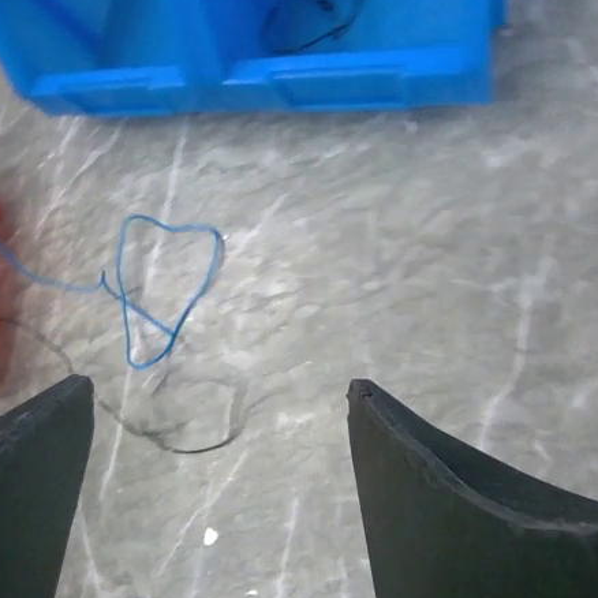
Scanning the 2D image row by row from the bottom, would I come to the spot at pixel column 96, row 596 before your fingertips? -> Yes.
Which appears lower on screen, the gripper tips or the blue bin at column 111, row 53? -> The gripper tips.
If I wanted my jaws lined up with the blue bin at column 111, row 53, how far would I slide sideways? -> Left by 94 mm.
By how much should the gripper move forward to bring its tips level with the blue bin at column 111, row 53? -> 362 mm.
